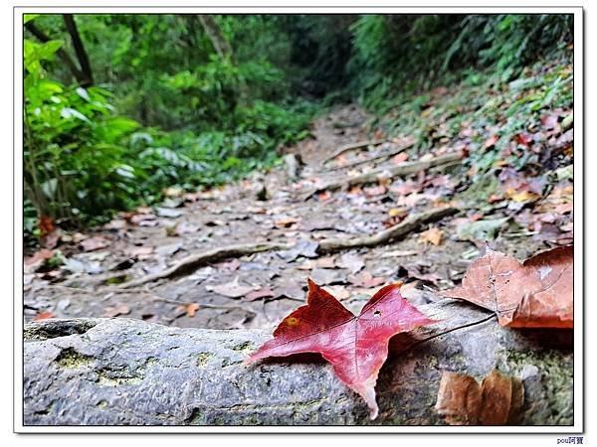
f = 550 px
Give the depth of the red maple leaf located at (346,335) relative to the camera. [meters]

0.230 m

Estimate the distance between the camera and pixel (460,302). [meters]

0.244 m

How far does pixel (160,381) lie from the point of view of this shot (meters)?

0.232 m

please estimate depth for pixel (496,297)
[meters]

0.235 m

